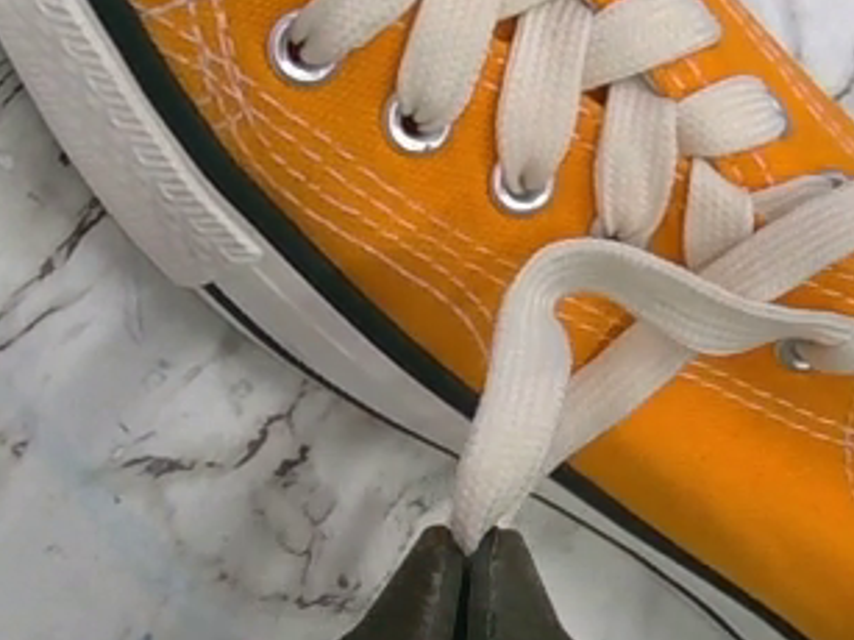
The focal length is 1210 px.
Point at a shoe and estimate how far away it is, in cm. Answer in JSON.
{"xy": [435, 121], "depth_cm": 15.9}
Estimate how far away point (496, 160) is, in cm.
16.4
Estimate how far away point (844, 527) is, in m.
0.194
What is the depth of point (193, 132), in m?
0.153
